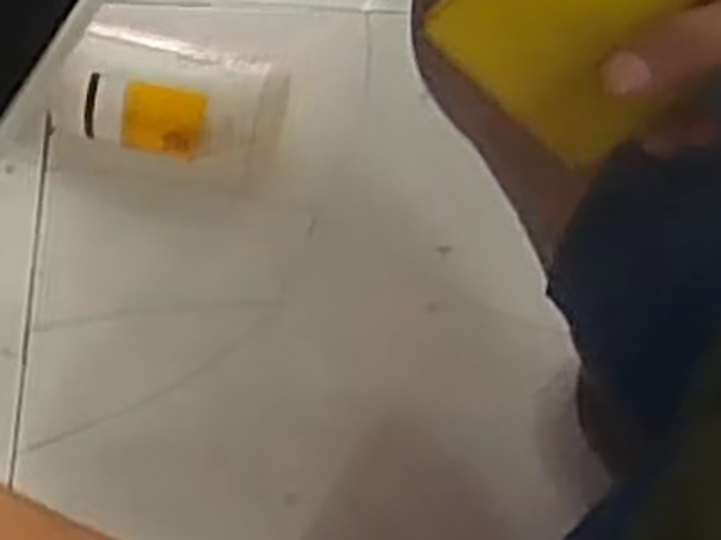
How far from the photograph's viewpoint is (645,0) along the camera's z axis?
42.8cm

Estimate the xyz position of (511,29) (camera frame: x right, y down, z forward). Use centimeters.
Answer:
(5.0, -8.0, 42.3)

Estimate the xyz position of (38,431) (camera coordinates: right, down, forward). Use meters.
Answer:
(-0.227, 0.114, 0.868)

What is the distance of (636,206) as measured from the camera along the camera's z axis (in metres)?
0.58

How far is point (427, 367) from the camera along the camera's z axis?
0.90 metres

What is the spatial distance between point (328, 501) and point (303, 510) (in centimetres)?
1.8

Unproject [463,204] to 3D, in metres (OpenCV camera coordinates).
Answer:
(0.073, -0.047, 0.915)

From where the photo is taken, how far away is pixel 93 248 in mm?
897

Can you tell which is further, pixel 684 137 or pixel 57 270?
pixel 57 270

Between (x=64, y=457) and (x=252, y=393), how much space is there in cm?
14.0

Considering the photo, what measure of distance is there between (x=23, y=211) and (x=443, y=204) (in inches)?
11.99

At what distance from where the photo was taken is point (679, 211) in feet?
1.89

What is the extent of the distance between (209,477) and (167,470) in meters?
0.03

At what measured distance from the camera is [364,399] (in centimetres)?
89.8

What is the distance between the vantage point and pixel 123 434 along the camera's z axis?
2.877 feet

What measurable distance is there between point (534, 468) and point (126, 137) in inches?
14.56

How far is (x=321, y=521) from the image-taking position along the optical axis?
873 mm

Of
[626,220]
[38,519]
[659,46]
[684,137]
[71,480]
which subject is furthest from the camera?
[71,480]

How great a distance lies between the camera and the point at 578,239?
1.931 ft

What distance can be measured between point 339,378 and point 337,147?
16.7 cm

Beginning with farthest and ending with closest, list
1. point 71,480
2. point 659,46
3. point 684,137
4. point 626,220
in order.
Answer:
point 71,480
point 626,220
point 684,137
point 659,46

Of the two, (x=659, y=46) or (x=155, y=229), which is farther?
(x=155, y=229)
